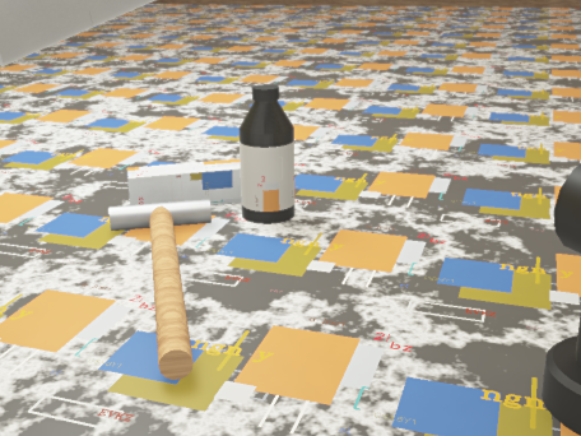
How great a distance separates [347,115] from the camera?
51.78 inches

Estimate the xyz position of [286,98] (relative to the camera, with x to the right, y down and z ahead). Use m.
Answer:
(-0.009, -0.236, 1.456)

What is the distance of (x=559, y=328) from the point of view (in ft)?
1.99

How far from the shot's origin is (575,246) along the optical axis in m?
0.47

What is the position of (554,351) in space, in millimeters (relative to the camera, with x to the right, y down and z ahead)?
(178, 89, 507)

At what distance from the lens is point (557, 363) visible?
19.36 inches

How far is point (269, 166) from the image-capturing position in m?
0.80

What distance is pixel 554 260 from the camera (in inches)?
28.64

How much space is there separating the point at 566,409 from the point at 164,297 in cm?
31.1

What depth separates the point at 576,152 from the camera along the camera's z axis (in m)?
1.08

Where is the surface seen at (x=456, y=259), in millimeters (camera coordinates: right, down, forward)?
(163, 40, 732)

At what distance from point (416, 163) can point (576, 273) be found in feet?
1.21

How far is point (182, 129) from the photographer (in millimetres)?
1235

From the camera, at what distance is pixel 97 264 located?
72.8 cm
